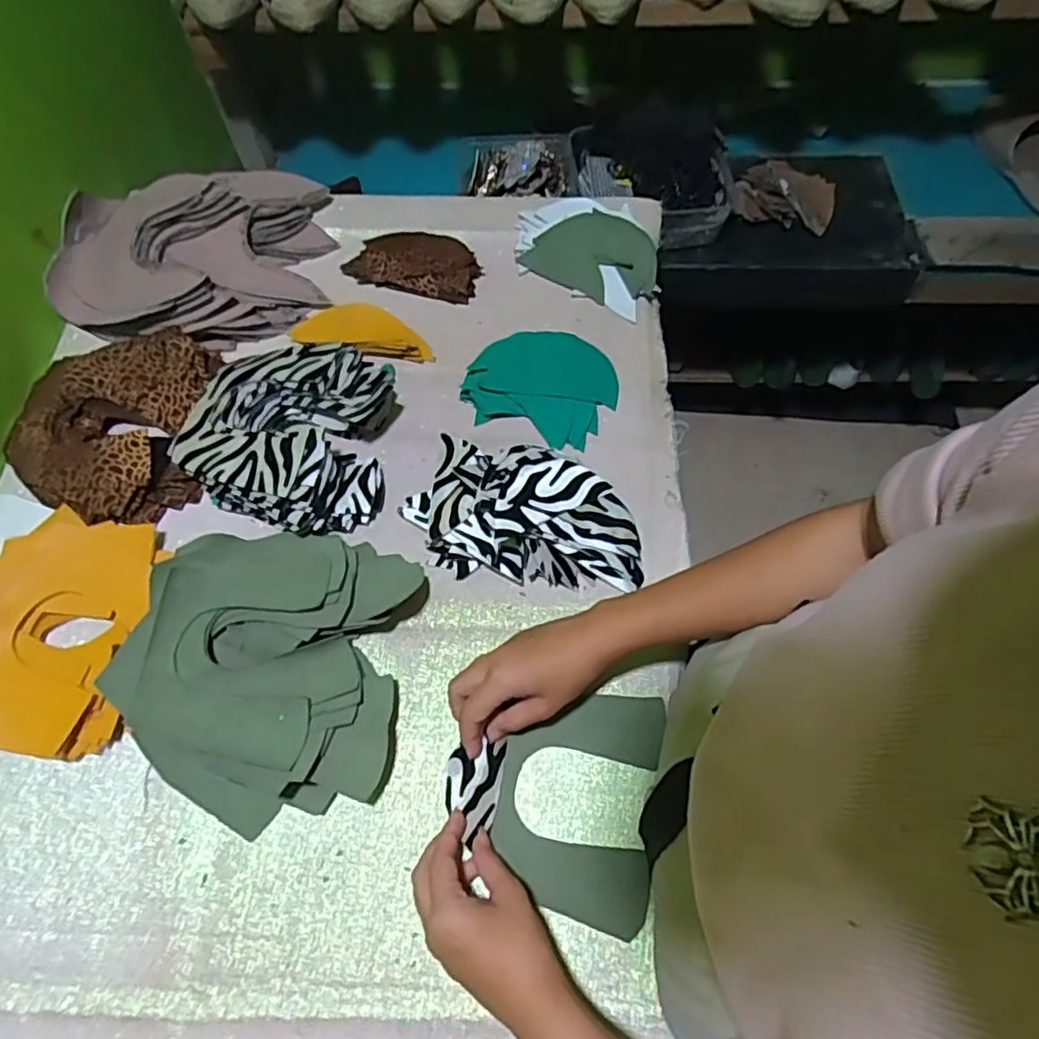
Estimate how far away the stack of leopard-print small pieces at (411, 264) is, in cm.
70.3
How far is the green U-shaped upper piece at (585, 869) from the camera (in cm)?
46.8
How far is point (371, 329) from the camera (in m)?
0.640
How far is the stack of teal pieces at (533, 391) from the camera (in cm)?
62.9
